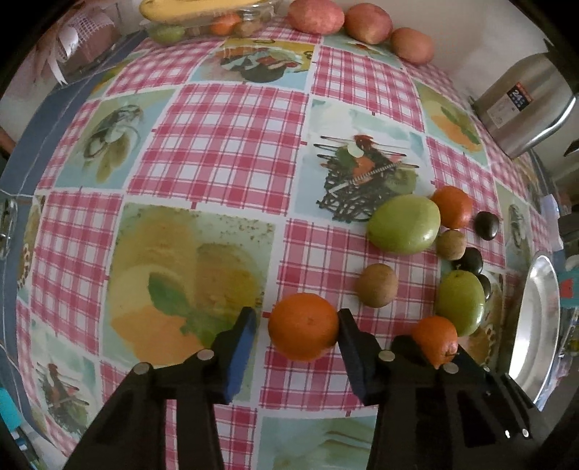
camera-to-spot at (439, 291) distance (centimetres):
12.9
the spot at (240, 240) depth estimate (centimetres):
13.3
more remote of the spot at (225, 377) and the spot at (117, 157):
spot at (117, 157)
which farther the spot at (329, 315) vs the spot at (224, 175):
spot at (224, 175)
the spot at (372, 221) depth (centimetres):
12.5
